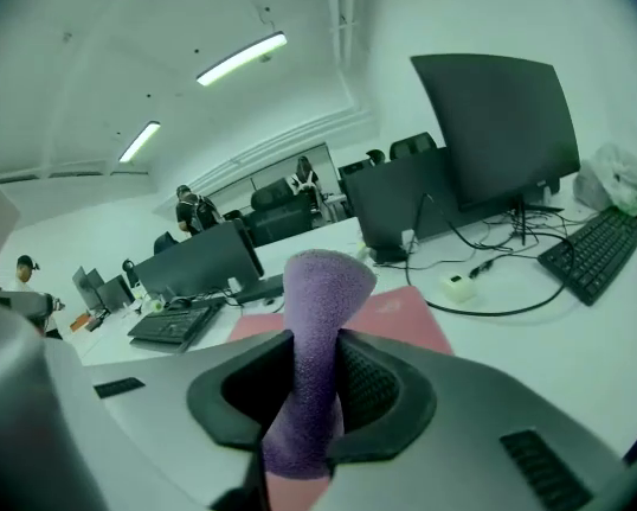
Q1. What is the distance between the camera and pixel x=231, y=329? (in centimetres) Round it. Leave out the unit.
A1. 43

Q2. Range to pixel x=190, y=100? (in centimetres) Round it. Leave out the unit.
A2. 199

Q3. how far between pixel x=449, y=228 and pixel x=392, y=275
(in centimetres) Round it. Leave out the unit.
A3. 24

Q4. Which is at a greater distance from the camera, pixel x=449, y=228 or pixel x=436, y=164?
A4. pixel x=449, y=228

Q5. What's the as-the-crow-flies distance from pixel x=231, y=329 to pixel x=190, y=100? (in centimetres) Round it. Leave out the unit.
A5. 379

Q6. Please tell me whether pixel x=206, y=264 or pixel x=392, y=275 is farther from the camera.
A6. pixel x=206, y=264

